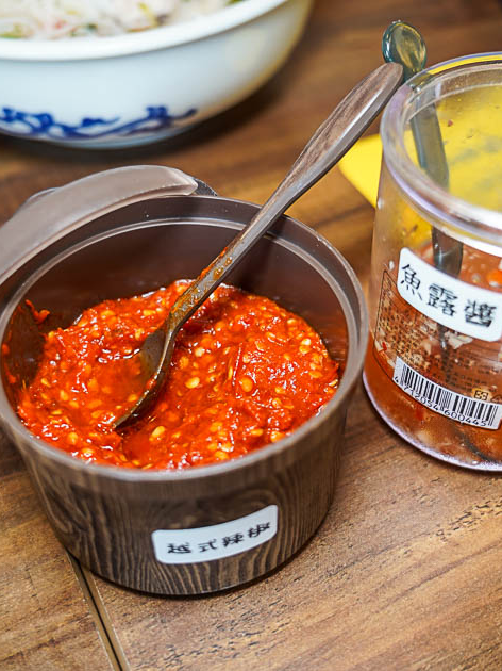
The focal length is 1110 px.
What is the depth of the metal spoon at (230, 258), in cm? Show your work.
Edges: (397, 63), (113, 424)
True size parallel to the image plane: about 13.1 cm
Size in the image = sqrt((397 - 113)^2 + (424 - 63)^2) = 459 px
Distance from the camera = focal length * true size / size in the image = 1110 * 13.1 / 459 = 31.7 cm
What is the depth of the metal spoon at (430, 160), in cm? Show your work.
Edges: (396, 20), (459, 274)
True size parallel to the image plane: about 7.6 cm
Size in the image = sqrt((459 - 396)^2 + (274 - 20)^2) = 262 px
Distance from the camera = focal length * true size / size in the image = 1110 * 7.6 / 262 = 32.2 cm
